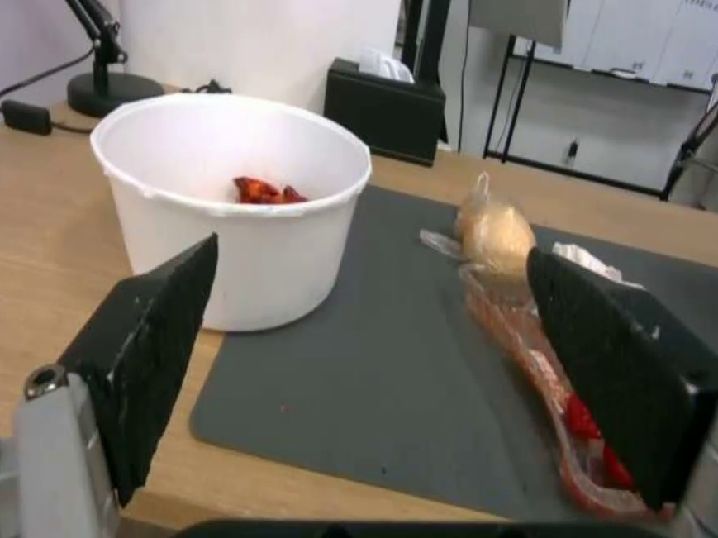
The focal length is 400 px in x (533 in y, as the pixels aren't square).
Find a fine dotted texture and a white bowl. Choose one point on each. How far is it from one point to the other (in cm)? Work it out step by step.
Fine dotted texture: pixel (386, 389), depth ≈ 29.8 cm
White bowl: pixel (171, 152), depth ≈ 39.8 cm
Gap in the image plane ≈ 25.4 cm
Depth gap = 39.8 - 29.8 = 10.0 cm
Straight-line distance = √(gap in the image plane² + depth gap²) = √(25.4² + 10.0²) = 27.3 cm
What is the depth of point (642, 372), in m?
0.079
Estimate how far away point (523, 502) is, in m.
0.248
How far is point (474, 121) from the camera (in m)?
2.996
